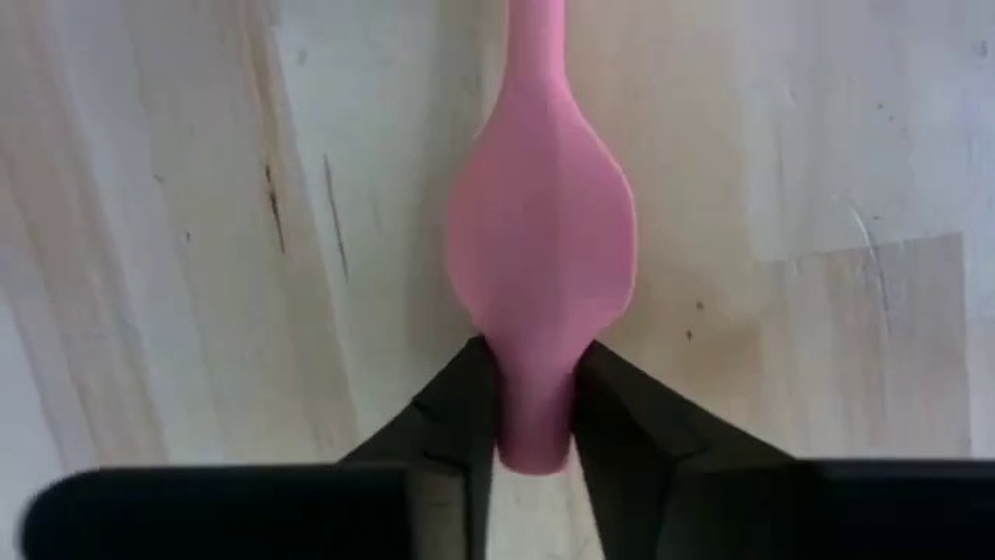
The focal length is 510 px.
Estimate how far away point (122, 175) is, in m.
0.093
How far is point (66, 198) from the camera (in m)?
0.094
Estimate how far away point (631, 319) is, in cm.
10.1
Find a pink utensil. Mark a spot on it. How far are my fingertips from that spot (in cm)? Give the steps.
Where the fingertips would meet: pixel (544, 366), depth ~ 10.9 cm
Pink utensil: pixel (541, 234), depth ~ 8.5 cm
Ahead = object depth - fingertip depth = 8.5 - 10.9 = -2.4 cm
Right of the fingertips ~ -0.3 cm
Down from the fingertips ~ -2.6 cm
Distance = sqrt(ahead**2 + right**2 + down**2) = sqrt((-2.4)**2 + (-0.3)**2 + (-2.6)**2) = 3.6 cm
